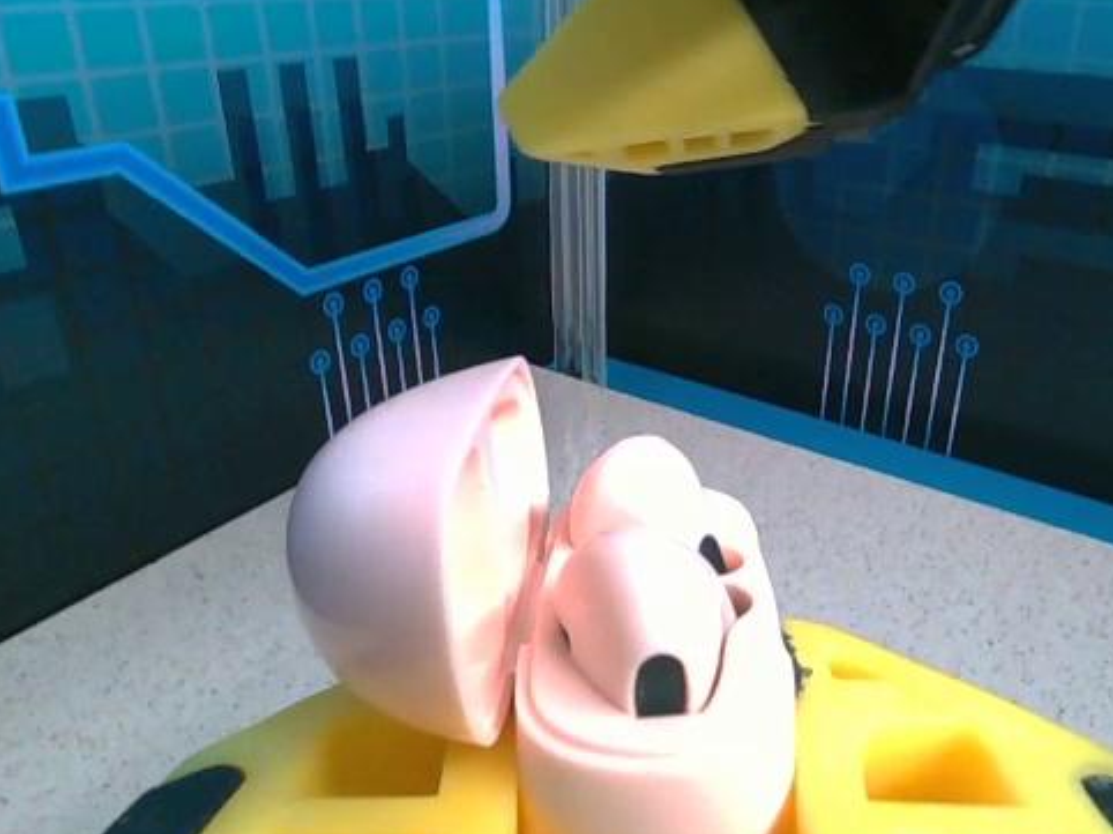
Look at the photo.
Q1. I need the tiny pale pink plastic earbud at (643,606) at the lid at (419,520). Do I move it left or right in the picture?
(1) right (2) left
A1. 2

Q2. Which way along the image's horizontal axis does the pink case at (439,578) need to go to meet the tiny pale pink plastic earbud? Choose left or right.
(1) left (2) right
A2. 2

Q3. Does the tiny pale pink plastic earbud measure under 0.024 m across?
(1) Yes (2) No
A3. 1

